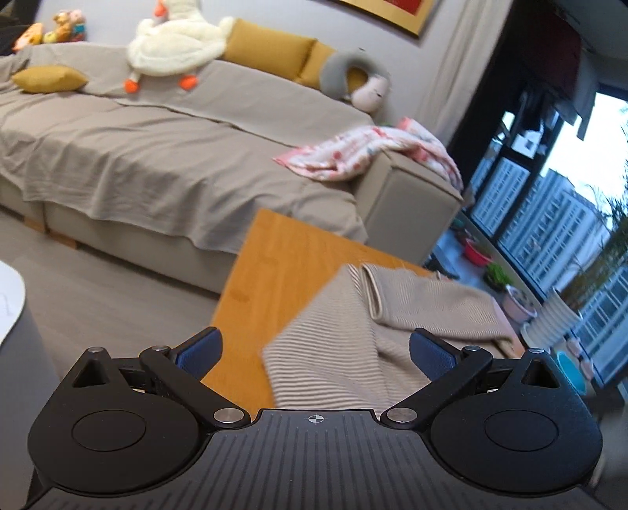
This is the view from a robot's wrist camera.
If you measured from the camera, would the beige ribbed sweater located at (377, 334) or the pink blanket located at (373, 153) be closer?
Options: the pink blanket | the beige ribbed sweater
the beige ribbed sweater

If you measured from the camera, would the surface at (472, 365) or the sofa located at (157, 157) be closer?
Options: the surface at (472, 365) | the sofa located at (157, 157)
the surface at (472, 365)

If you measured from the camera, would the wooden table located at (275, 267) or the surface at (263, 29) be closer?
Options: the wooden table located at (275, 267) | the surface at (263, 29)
the wooden table located at (275, 267)

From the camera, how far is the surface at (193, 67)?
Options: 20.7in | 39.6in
39.6in

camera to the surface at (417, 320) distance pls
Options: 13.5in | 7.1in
13.5in

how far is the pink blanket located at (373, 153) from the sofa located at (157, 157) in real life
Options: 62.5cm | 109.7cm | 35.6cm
62.5cm

